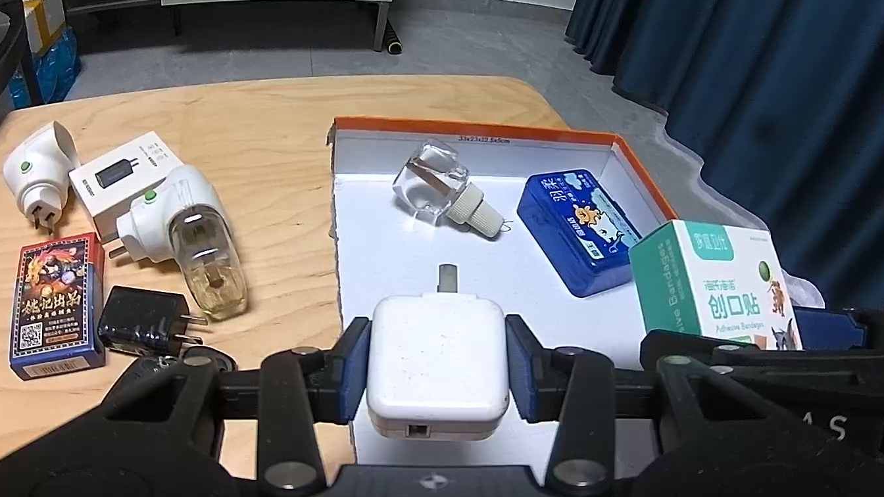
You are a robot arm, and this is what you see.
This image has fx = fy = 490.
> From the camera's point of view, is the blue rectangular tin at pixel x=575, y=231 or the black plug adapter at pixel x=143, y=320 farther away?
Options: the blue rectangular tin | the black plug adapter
the blue rectangular tin
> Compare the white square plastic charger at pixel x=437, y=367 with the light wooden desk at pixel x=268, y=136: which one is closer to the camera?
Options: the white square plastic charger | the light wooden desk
the white square plastic charger
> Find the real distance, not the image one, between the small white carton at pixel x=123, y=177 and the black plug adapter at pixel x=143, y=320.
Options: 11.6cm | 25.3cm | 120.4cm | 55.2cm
11.6cm
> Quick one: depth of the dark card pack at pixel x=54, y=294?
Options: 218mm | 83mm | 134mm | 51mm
218mm
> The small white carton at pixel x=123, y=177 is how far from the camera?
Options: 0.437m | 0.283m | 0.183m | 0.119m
0.283m
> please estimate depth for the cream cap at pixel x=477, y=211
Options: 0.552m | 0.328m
0.328m
